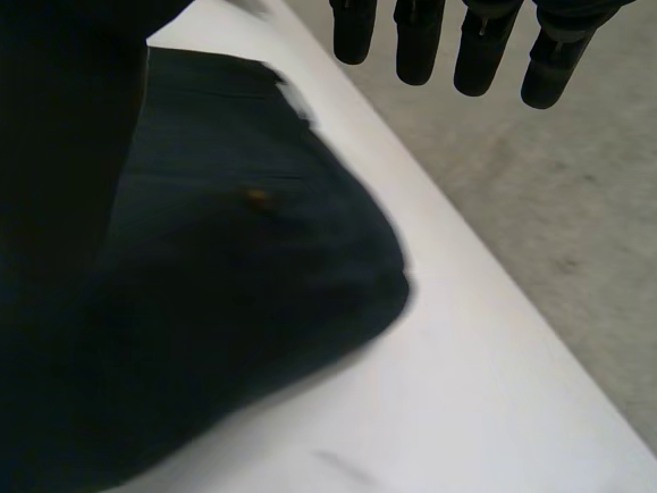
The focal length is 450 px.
depth to the spot at (x=600, y=176) (cm): 58.7
line length the spot at (x=414, y=102) to the spot at (x=600, y=176) (cm): 30.1
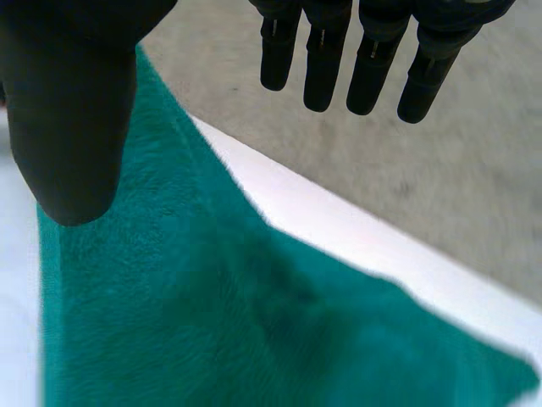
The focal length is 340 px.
depth to the spot at (x=347, y=181) (cm): 65.3
line length the spot at (x=347, y=181) to the spot at (x=481, y=108) (cm): 24.8
